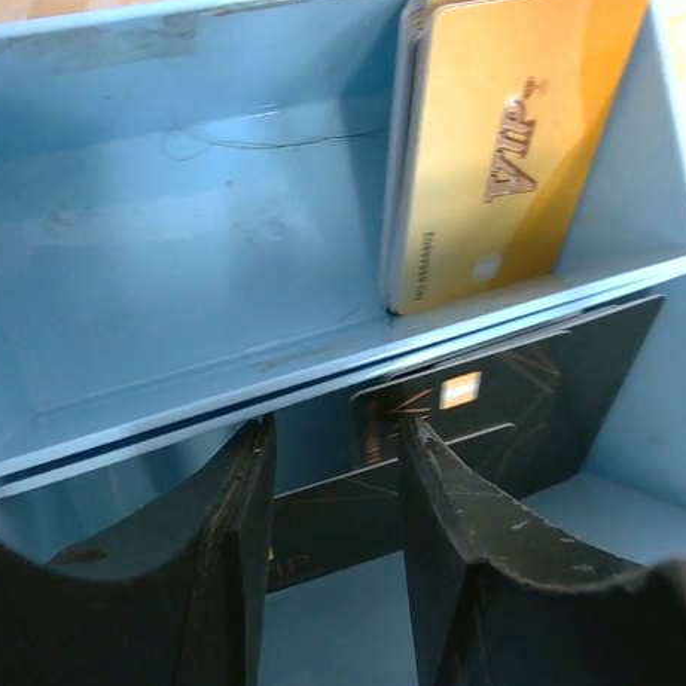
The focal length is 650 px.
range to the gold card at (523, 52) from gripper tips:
10 cm
